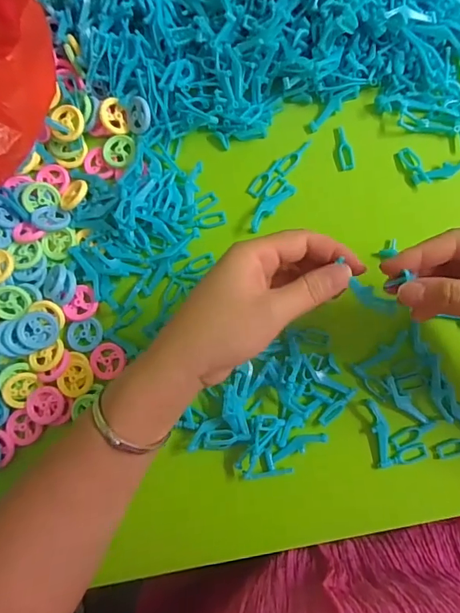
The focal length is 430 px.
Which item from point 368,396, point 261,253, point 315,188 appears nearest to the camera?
point 261,253

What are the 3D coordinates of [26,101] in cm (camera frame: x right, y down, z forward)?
(-14.0, -14.4, 31.4)

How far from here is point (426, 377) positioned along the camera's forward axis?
0.317 m

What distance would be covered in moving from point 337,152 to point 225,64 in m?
0.118

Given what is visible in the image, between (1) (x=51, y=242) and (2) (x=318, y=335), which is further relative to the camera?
(1) (x=51, y=242)

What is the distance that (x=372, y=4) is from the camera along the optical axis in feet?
1.059

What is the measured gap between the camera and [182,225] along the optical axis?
365 millimetres

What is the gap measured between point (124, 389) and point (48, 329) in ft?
0.445

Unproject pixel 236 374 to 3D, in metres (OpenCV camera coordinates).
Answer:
(0.007, 0.052, 0.331)

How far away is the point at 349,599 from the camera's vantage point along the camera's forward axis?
0.260m

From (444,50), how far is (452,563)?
412 millimetres

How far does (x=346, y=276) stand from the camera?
262 mm

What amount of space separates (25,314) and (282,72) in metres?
0.288

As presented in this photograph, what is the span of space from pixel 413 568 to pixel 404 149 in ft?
1.094

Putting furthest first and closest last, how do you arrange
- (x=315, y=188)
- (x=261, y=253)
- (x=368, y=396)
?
(x=315, y=188)
(x=368, y=396)
(x=261, y=253)

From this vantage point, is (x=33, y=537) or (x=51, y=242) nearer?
(x=33, y=537)

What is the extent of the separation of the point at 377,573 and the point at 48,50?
459 mm

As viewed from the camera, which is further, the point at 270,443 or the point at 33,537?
the point at 270,443

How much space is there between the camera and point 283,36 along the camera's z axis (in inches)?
13.35

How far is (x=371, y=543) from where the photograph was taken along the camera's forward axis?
35.2cm

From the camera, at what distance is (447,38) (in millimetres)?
329

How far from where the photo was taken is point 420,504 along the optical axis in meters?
0.355

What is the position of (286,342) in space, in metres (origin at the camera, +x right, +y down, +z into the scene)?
(0.047, 0.028, 0.338)
